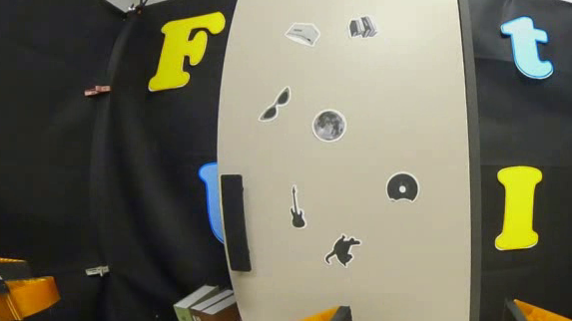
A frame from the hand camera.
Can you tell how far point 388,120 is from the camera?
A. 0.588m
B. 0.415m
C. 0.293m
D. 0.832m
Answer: B
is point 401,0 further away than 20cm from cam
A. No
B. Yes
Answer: B
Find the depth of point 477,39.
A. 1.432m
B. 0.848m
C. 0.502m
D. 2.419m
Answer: B
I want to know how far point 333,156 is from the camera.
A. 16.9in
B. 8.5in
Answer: A
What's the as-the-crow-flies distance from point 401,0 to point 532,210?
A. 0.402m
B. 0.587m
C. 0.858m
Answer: C
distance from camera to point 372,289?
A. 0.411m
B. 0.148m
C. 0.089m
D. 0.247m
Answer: A
